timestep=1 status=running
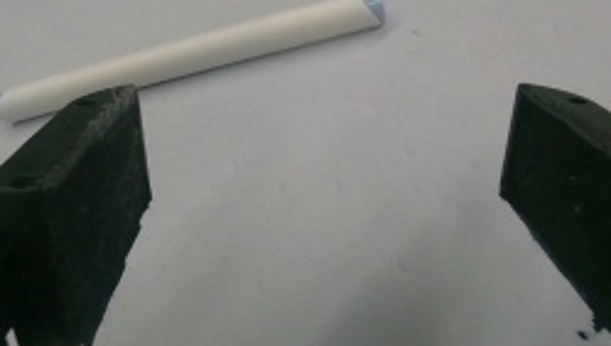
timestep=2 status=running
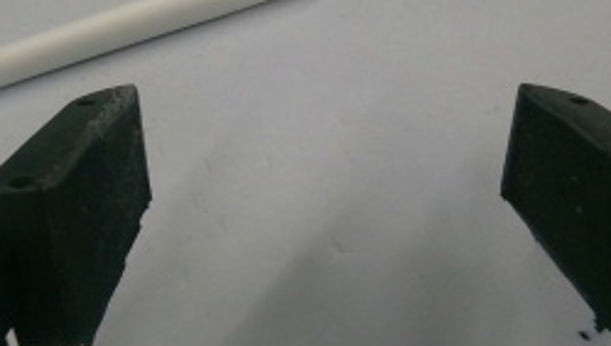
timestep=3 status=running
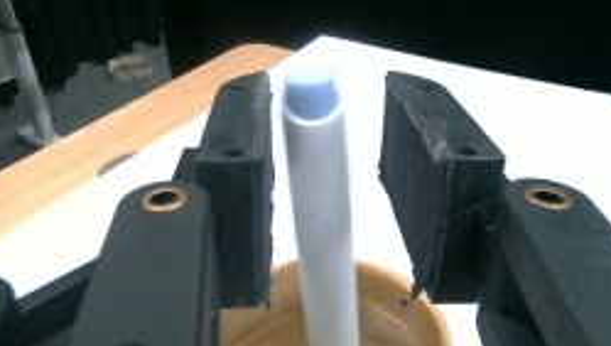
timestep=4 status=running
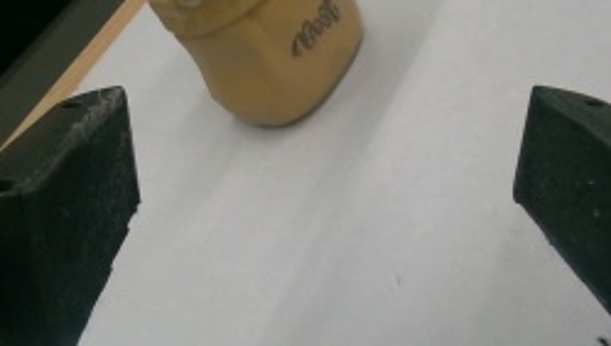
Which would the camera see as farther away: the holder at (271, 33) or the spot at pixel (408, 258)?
the holder at (271, 33)

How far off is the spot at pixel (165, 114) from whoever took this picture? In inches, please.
12.5 inches

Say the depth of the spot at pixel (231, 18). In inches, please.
8.2 inches

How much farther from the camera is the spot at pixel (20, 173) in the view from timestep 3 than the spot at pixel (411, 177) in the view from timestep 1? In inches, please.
9.1 inches

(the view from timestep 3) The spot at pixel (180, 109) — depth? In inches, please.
17.9 inches

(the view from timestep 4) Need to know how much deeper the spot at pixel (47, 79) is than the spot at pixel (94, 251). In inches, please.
60.7 inches

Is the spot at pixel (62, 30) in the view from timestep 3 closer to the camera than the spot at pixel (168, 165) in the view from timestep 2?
no

